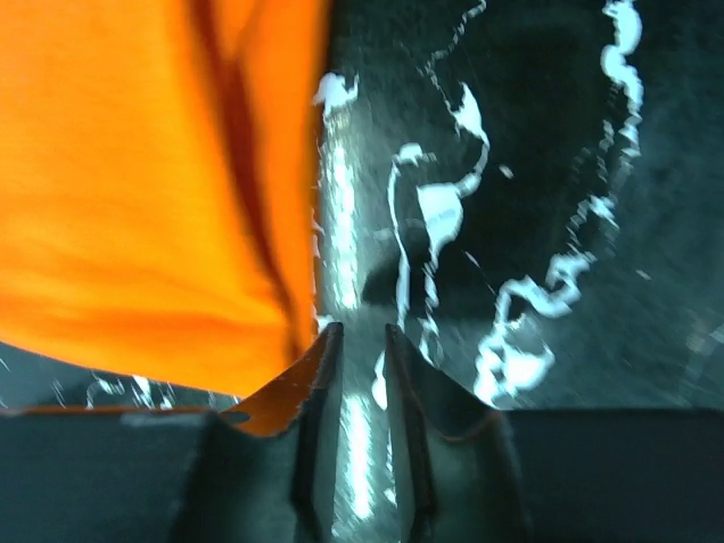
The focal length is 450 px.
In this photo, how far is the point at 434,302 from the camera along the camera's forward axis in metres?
0.153

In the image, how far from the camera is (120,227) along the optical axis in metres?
0.164

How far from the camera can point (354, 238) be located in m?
0.152

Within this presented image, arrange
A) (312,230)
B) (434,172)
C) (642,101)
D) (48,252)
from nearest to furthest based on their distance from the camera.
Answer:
(642,101), (434,172), (312,230), (48,252)

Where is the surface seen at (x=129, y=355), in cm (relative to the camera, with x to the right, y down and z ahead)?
(-9.4, 3.4, 18.0)

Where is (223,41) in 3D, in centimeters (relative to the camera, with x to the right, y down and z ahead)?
(-4.1, -6.8, 13.2)

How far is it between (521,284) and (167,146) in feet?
0.405

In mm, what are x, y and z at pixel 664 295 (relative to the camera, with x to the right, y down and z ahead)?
(89, 7, 128)

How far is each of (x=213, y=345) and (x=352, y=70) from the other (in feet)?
0.359

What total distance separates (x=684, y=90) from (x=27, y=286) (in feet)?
0.793

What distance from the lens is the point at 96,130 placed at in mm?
152

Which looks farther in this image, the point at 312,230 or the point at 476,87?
the point at 312,230

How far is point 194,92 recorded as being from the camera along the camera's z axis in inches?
5.47

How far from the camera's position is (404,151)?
135mm

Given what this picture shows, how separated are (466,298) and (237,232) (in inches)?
3.19

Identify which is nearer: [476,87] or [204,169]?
[476,87]

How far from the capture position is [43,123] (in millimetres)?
155

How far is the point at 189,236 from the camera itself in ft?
0.516

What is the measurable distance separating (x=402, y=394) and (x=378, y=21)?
100mm

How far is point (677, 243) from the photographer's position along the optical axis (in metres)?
0.122

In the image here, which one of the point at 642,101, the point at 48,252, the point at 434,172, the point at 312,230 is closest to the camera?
the point at 642,101

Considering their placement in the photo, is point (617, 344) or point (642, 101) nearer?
point (642, 101)

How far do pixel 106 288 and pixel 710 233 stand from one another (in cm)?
20.5
